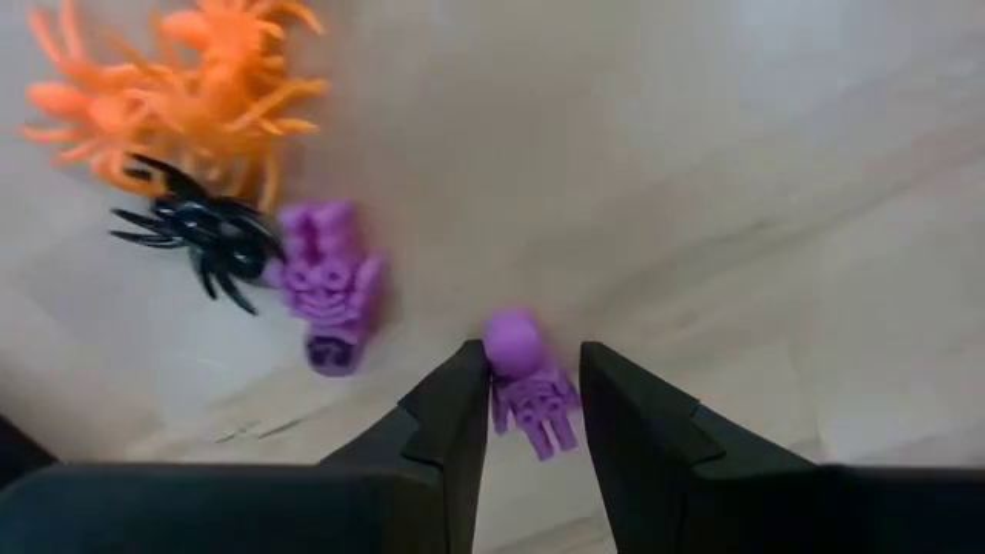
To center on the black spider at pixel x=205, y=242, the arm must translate left.
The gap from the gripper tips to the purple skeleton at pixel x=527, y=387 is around 0.010 m.
